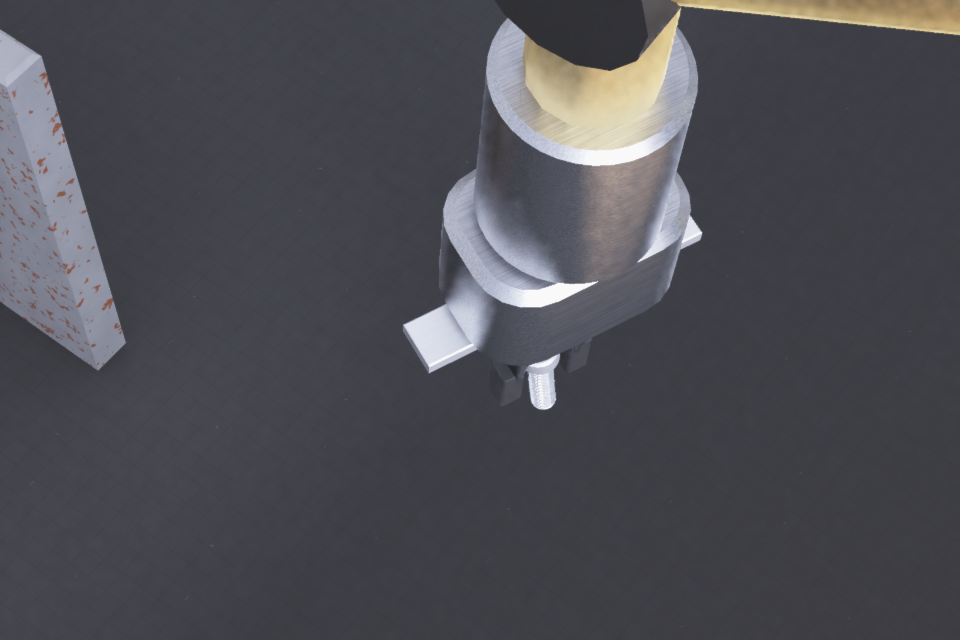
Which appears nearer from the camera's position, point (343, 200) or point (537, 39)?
point (537, 39)

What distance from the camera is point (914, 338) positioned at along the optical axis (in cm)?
185.7

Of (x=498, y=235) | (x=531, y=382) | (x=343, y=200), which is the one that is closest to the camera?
(x=498, y=235)

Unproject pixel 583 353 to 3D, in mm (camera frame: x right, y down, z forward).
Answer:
(38, 12, 794)

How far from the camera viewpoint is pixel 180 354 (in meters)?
1.858

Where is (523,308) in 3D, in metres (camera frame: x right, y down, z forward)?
(0.014, -0.004, 0.676)

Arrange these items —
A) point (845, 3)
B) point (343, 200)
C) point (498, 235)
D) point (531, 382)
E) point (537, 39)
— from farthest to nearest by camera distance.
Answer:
1. point (343, 200)
2. point (531, 382)
3. point (498, 235)
4. point (537, 39)
5. point (845, 3)

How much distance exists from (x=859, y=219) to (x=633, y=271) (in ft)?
4.169

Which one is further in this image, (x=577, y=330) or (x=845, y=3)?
(x=577, y=330)

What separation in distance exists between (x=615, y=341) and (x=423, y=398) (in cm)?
17.5

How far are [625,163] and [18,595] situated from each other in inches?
48.59

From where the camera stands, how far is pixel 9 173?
1637 millimetres

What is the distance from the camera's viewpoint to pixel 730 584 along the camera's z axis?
68.32 inches

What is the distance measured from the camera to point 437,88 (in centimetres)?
201.0

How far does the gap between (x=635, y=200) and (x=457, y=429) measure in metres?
1.192

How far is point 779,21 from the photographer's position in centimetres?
204.7

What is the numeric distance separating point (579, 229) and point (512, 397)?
16.5cm

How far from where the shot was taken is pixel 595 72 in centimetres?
58.3

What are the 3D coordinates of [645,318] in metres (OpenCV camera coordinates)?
(0.144, -0.001, 1.871)

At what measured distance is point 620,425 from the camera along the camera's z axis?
1815 millimetres

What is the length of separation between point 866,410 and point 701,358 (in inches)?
5.78

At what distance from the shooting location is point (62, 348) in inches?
73.36
